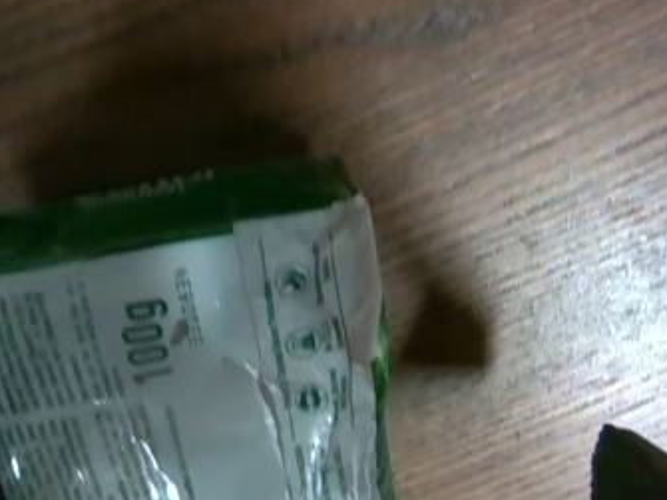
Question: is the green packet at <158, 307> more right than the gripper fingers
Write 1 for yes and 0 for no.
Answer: 0

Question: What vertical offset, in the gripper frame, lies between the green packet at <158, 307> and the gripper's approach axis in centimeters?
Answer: 3.3 centimetres up in the wrist view.

